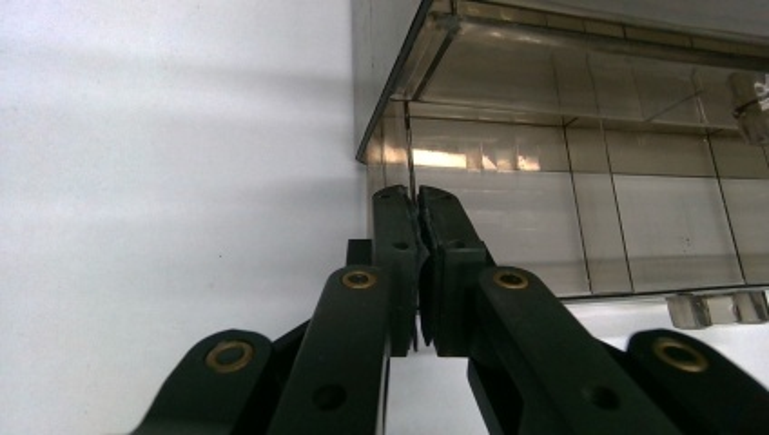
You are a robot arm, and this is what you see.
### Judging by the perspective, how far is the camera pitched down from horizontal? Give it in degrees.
70 degrees.

